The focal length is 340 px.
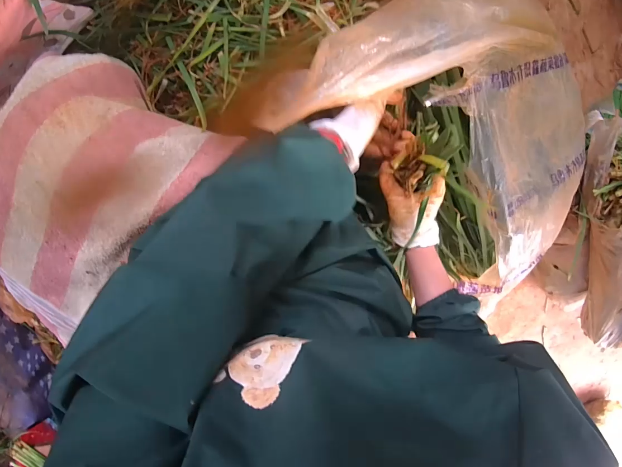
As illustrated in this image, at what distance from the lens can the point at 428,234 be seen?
0.415m

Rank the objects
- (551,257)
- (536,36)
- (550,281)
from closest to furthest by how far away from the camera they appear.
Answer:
(536,36), (551,257), (550,281)

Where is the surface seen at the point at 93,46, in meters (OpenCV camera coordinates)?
(-0.328, -0.255, 0.369)

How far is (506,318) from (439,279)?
73.2 cm

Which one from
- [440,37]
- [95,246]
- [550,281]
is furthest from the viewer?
[550,281]

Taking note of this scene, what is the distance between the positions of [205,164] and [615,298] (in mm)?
785

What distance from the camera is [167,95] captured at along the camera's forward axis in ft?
1.312

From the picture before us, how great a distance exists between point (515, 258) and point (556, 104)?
0.765 ft

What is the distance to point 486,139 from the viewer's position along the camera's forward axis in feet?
1.104

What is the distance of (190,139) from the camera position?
298mm

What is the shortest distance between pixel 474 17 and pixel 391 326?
328mm

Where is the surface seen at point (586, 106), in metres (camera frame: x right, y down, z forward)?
(0.735, -0.329, 0.656)

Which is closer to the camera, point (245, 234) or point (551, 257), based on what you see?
point (245, 234)

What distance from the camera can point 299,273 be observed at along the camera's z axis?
32.4 cm

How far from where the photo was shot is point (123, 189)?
0.812 feet

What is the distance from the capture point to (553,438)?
0.145m

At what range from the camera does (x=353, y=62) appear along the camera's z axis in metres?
0.184

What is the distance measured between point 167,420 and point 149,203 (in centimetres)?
16.9

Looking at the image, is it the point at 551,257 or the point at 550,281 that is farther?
the point at 550,281

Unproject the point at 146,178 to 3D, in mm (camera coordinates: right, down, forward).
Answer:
(-137, -42, 258)

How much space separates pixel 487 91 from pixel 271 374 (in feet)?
1.161

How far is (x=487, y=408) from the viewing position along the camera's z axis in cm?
16.9
